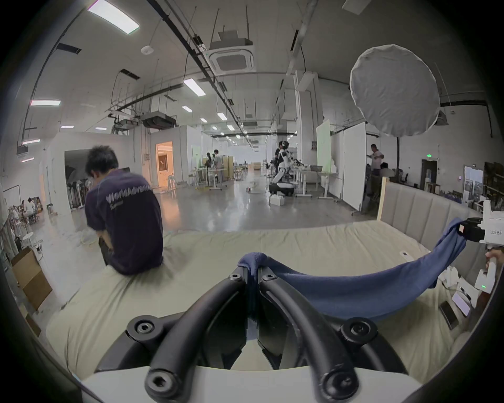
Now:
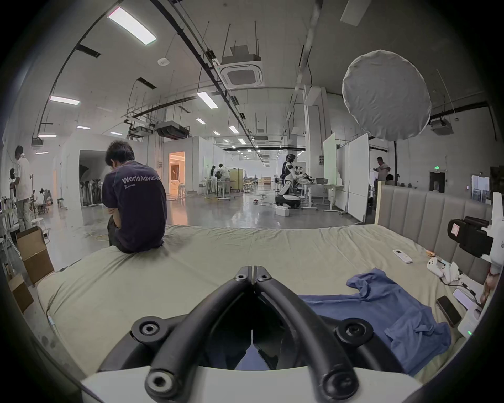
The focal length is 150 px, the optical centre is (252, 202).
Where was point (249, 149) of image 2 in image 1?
[238, 135]
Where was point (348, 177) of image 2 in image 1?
[343, 164]
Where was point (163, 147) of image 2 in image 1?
[150, 138]
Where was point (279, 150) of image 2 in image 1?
[268, 135]
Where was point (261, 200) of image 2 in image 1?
[253, 188]
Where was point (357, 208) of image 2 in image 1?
[353, 196]
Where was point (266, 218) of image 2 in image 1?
[260, 208]
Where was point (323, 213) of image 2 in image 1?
[317, 201]
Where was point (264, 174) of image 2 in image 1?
[254, 160]
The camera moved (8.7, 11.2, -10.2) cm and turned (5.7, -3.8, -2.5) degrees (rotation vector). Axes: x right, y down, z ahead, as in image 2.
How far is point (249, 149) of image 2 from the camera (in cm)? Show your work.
In image 1: (238, 135)
Lens distortion: small
Without the rotation = (238, 135) rotated by (-5.7, 3.8, 2.5) degrees = (251, 152)
Shift in y = 152 - 149 = 3 px, too small to triangulate
Depth by eye ≈ 727.4 cm
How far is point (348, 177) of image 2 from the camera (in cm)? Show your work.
In image 1: (343, 164)
Lens distortion: too large to triangulate
Depth by eye ≈ 318.1 cm
